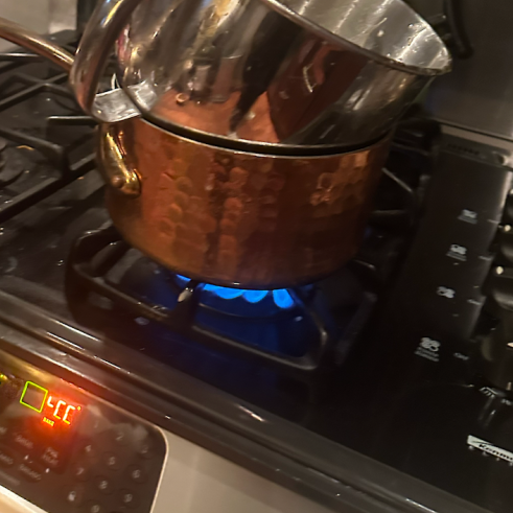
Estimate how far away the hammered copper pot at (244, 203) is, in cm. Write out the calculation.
Edges: (98, 156), (381, 172)
Physical size ≈ 19.1 cm
Size in pixels = √((381 − 98)² + (172 − 156)²) = 283 px
Focal length ≈ 690 px
Distance = focal length × physical size / size in pixels = 690 × 19.1 / 283 = 46.6 cm
